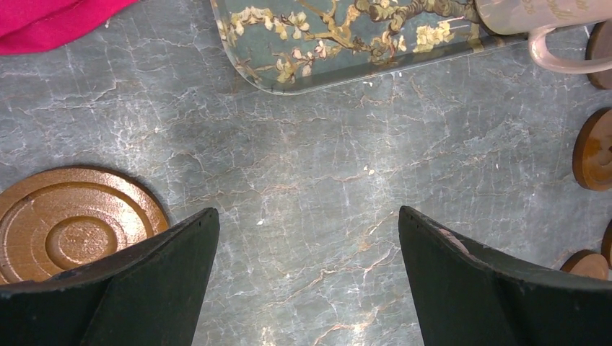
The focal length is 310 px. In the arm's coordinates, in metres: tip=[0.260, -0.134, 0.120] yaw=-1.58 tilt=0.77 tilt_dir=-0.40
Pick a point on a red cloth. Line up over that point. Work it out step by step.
Red cloth: at (41, 23)
Where the gripper would land: (260, 174)
Error right in the image ≈ -0.128 m
Error up in the image ≈ 0.100 m
Image right, in the arm's axes = (cos(yaw), sin(yaw)) = (cos(-1.58), sin(-1.58)) = (-0.009, -1.000)
Image up, in the arm's axes = (-sin(yaw), cos(yaw)) = (1.000, -0.009)
Move = error right × image right + error up × image up = -0.128 × (-0.009, -1.000) + 0.100 × (1.000, -0.009) = (0.101, 0.127) m
Target = tip + move = (0.260, -0.134) + (0.101, 0.127) = (0.361, -0.007) m
Length of the move = √(0.101² + 0.127²) = 0.162 m
Lined up before the move (within 0.02 m)? 0.162 ≥ 0.02, so no
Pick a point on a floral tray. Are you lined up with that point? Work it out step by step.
Floral tray: at (304, 45)
Where the gripper would land: (260, 174)
Error right in the image ≈ 0.037 m
Error up in the image ≈ 0.099 m
Image right, in the arm's axes = (cos(yaw), sin(yaw)) = (cos(-1.58), sin(-1.58)) = (-0.009, -1.000)
Image up, in the arm's axes = (-sin(yaw), cos(yaw)) = (1.000, -0.009)
Move = error right × image right + error up × image up = 0.037 × (-0.009, -1.000) + 0.099 × (1.000, -0.009) = (0.099, -0.038) m
Target = tip + move = (0.260, -0.134) + (0.099, -0.038) = (0.359, -0.172) m
Length of the move = √(0.099² + (-0.038)²) = 0.106 m
Lined up (within 0.02 m)? 0.106 ≥ 0.02, so no
